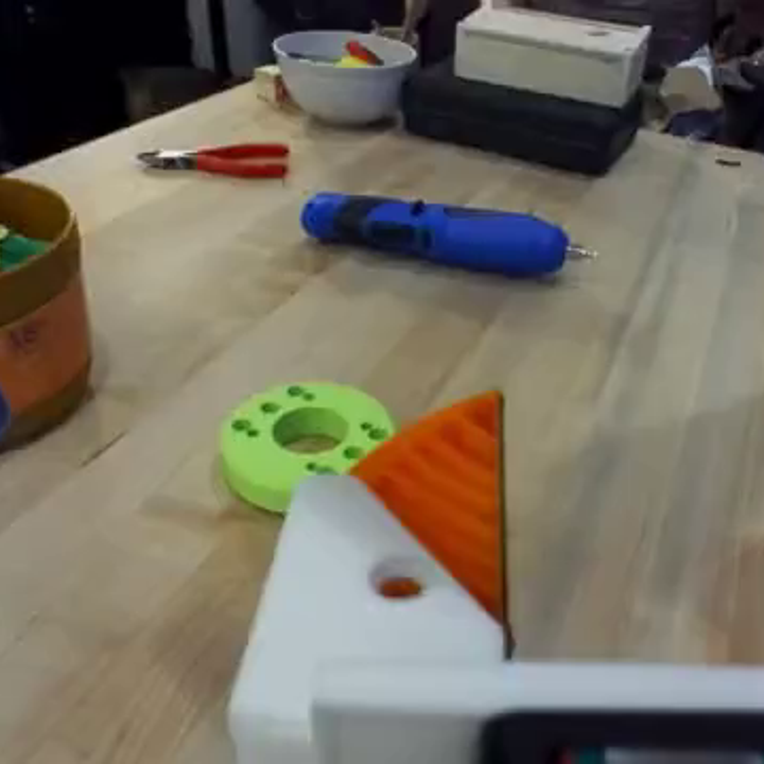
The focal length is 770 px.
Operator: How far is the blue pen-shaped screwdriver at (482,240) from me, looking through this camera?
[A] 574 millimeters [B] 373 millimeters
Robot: A
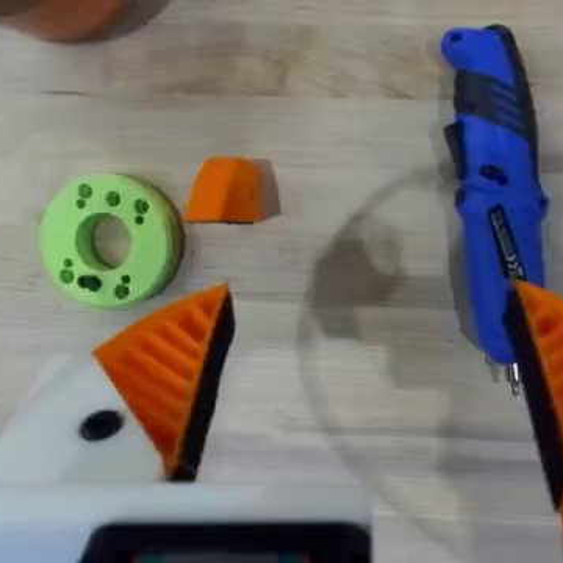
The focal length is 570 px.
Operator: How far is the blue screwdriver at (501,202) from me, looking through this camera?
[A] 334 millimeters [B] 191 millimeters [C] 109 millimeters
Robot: A
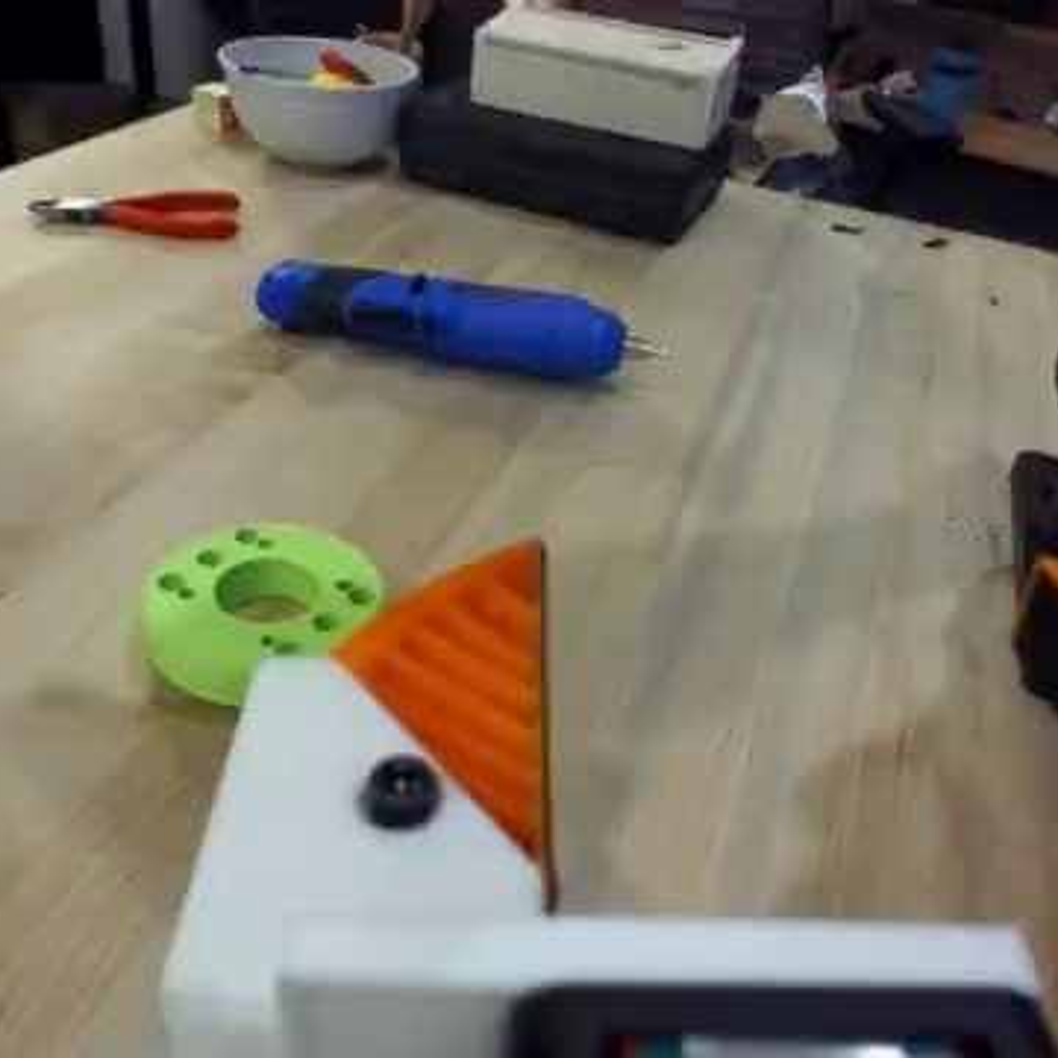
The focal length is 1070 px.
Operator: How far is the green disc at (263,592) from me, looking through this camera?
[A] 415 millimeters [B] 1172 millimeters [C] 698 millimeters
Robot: A
